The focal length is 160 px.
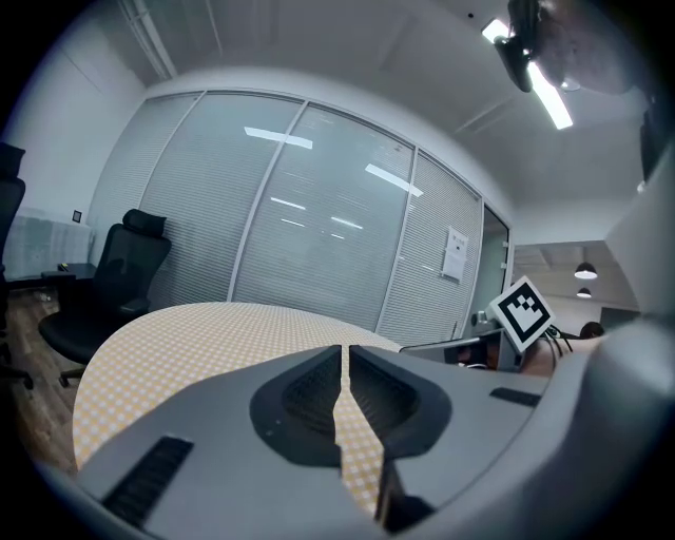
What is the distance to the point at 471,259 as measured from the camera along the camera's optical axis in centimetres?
141.2

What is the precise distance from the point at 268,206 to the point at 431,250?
1337mm

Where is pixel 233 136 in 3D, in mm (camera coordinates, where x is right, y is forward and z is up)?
(-805, 867, 1006)

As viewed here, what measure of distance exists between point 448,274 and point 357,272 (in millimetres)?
918

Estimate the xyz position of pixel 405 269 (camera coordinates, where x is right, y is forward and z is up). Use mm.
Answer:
(523, 1209, -6)

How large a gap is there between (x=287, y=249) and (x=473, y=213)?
1.936 meters

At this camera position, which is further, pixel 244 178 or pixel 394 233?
pixel 394 233

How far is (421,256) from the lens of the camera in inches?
49.00

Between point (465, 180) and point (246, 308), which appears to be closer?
point (246, 308)

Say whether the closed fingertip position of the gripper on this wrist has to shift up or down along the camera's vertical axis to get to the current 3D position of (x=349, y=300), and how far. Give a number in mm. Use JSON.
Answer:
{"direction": "down", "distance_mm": 170}

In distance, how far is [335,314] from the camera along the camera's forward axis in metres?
1.095

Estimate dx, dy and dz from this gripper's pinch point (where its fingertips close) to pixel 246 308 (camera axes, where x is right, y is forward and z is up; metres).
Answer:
(-0.427, 0.537, -0.126)

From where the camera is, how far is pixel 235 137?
872mm

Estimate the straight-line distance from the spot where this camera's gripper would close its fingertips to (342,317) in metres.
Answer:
1.041

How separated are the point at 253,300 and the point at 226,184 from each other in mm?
824

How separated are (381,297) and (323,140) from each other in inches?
51.05

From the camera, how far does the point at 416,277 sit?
1.236 metres

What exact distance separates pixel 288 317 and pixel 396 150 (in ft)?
5.091

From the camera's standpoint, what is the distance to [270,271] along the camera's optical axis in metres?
0.988

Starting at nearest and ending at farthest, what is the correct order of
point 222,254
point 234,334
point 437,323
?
point 234,334 → point 222,254 → point 437,323

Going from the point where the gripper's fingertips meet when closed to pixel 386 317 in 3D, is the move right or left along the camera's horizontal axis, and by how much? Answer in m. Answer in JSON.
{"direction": "right", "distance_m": 0.357}

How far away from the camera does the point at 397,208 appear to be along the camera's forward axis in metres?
1.183

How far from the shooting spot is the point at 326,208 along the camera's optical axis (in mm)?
1058

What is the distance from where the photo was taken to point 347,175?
1084 mm

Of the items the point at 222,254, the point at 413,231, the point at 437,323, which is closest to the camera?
the point at 222,254

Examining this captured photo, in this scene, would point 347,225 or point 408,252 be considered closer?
point 347,225

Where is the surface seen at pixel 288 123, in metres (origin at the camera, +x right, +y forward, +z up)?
(-0.402, 0.965, 1.142)
